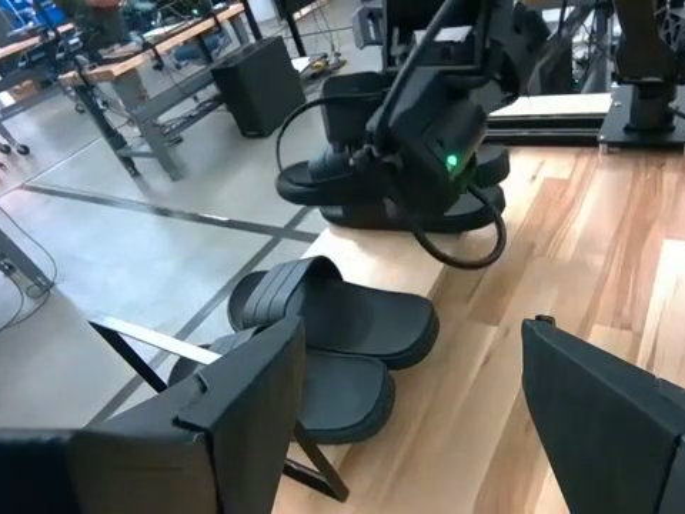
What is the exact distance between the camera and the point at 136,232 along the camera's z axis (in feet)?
10.326

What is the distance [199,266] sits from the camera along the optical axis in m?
2.565

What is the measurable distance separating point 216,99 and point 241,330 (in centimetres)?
380.1

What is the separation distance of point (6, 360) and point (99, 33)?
7.443ft

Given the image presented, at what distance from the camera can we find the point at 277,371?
0.272 ft

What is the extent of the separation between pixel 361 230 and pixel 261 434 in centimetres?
57.1

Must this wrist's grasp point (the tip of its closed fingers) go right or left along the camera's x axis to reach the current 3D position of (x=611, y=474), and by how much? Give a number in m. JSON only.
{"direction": "right", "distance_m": 0.024}

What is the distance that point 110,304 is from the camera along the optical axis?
100.27 inches

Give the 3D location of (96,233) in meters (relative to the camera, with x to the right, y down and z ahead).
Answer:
(-1.698, -0.163, 3.327)

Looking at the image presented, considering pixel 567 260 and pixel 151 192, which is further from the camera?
pixel 151 192

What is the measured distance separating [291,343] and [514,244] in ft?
1.763

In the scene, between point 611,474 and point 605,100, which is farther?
point 605,100

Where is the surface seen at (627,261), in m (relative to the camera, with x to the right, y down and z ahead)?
(0.320, 0.005, 0.493)

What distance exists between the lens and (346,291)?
491mm

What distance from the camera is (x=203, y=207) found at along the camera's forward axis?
3107 mm

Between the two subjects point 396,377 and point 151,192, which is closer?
point 396,377

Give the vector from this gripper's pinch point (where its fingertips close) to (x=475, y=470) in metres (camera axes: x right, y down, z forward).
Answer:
(0.095, 0.162, 0.276)

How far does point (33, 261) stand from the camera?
9.507 feet

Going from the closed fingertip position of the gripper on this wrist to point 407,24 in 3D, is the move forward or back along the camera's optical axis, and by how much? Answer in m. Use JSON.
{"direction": "forward", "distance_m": 0.253}

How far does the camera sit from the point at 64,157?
4.787 meters

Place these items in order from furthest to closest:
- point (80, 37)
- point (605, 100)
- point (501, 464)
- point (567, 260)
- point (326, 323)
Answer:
point (80, 37) → point (605, 100) → point (567, 260) → point (326, 323) → point (501, 464)

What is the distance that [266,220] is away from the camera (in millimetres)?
2728

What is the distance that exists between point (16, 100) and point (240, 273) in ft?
13.859

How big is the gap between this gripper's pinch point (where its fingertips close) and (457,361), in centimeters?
38.7

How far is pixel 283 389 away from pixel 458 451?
36.7cm

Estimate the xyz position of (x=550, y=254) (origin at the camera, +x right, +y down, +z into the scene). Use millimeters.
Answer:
(252, -3, 541)

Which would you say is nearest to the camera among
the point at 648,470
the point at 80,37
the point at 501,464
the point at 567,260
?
the point at 648,470
